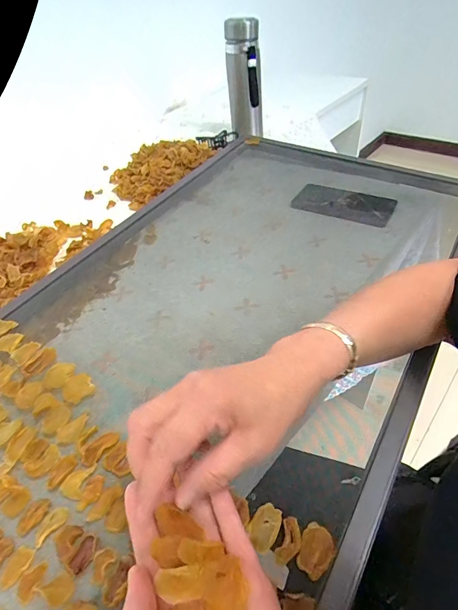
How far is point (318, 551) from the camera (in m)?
0.266
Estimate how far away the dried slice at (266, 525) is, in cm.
28.7
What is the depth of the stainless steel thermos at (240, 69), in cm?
77.4
